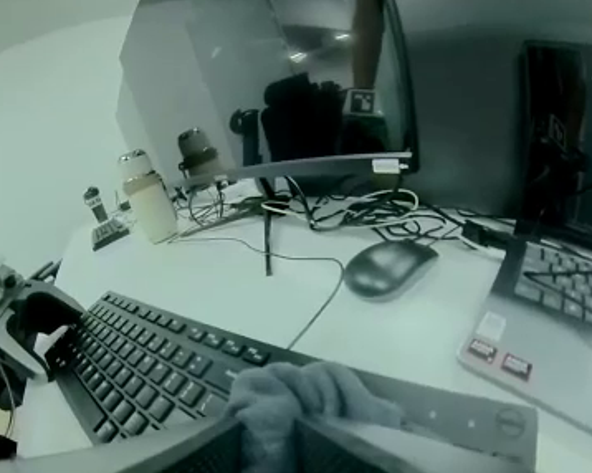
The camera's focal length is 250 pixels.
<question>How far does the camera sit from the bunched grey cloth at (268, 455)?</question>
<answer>~7.6 cm</answer>
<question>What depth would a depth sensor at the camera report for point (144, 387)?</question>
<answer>~13.6 cm</answer>
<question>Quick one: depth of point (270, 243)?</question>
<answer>~38.2 cm</answer>
